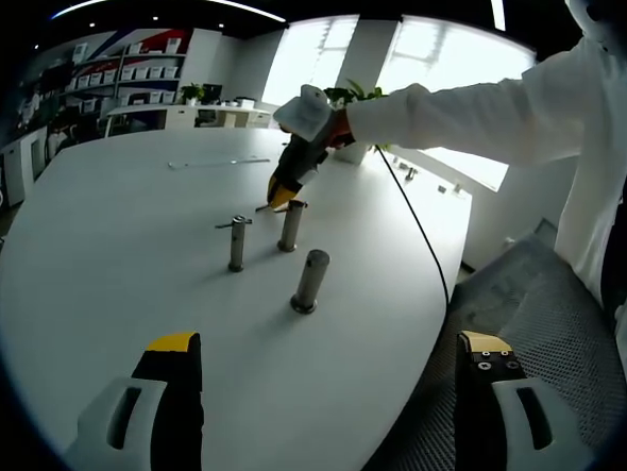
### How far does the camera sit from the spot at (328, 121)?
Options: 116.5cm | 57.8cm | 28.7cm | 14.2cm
28.7cm

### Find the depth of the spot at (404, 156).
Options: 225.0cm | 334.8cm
225.0cm

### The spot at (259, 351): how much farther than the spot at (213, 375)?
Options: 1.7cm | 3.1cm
3.1cm

